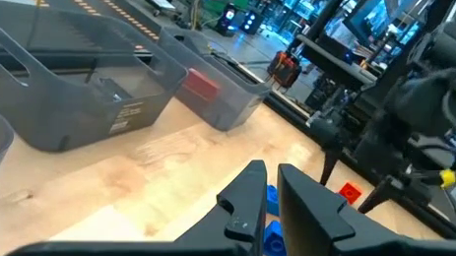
Operator: A crop window starts centred on the image; to move it farther from the bin near [72, 72], should it slide left or right?
A) left
B) right
Robot: B
Operator: If the frame stays fixed, which way must the picture move to put the bin near [72, 72] in the centre, right or left?
A) left
B) right
Robot: B
